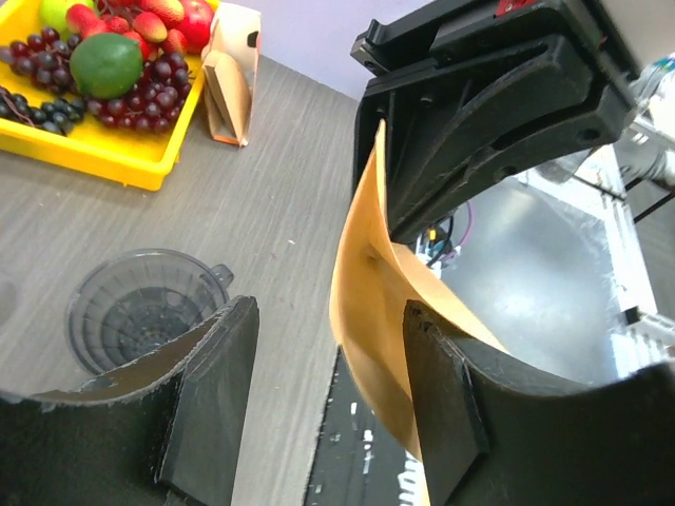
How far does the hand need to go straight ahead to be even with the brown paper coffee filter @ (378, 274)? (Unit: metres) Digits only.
0.010
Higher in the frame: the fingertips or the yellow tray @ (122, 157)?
the yellow tray @ (122, 157)
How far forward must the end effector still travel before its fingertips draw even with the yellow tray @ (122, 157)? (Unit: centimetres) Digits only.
29.9
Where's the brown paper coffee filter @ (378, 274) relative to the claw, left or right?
right
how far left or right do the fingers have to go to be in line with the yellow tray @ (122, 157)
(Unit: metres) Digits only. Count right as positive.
-0.236
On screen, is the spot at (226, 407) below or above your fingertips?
below
